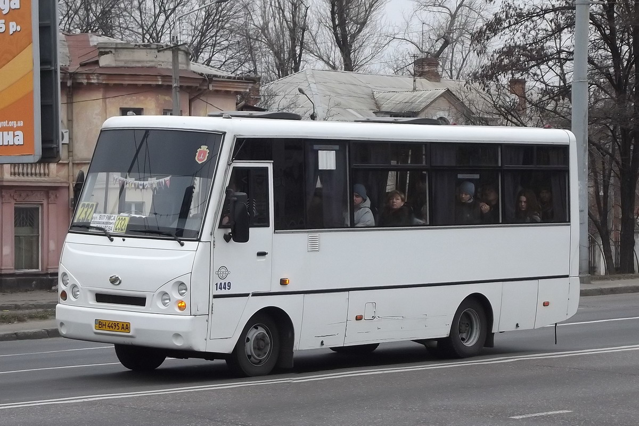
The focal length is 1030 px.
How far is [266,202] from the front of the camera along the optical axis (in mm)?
10664

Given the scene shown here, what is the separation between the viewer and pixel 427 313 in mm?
12070

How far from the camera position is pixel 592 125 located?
3325 cm

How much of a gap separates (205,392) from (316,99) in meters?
43.7

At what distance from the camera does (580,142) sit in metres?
24.8

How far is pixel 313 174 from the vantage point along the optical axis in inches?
439

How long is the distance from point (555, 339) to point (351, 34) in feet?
153

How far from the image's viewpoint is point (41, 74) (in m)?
21.2

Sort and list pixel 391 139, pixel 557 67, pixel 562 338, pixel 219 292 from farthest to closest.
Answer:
pixel 557 67 > pixel 562 338 > pixel 391 139 > pixel 219 292

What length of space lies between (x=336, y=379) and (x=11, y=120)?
44.0ft

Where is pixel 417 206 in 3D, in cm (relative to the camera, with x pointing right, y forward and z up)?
(116, 1210, 8)

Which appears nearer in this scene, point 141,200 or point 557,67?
point 141,200

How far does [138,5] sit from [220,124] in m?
41.9

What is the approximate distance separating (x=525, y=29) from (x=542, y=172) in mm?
20432

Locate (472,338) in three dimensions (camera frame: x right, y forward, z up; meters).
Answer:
(1.90, 12.79, -1.56)

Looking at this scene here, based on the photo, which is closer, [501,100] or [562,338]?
[562,338]

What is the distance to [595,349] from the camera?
13.3 meters

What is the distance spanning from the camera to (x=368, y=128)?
11.7 m

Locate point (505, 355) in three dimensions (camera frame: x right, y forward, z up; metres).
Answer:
(2.35, 12.97, -1.80)

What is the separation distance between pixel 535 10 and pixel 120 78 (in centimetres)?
1390

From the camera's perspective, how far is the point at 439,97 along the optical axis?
5500cm

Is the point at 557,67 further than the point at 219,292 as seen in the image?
Yes

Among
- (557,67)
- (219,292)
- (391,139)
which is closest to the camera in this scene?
(219,292)
